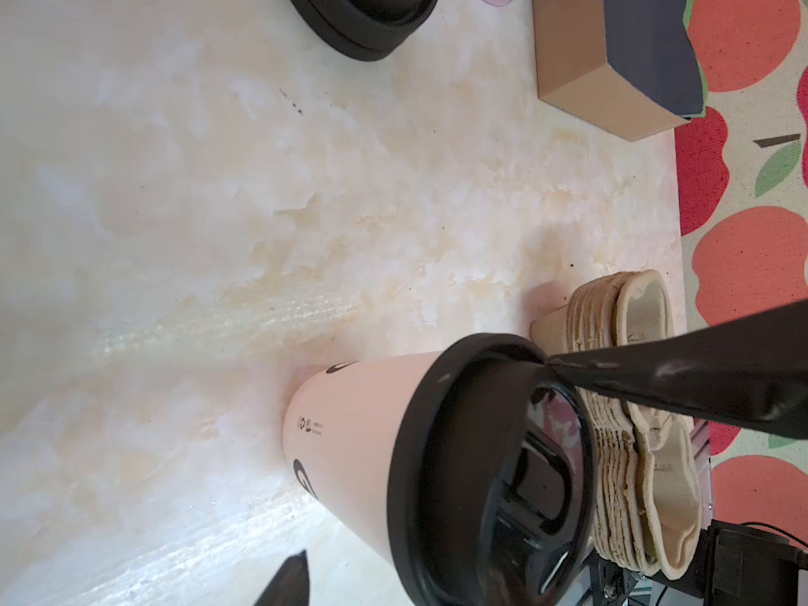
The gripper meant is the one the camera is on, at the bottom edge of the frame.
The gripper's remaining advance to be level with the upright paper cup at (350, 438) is 5.2cm.
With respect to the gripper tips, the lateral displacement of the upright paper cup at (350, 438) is 1.4cm to the left.
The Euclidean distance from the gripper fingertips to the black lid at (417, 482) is 2.2cm.
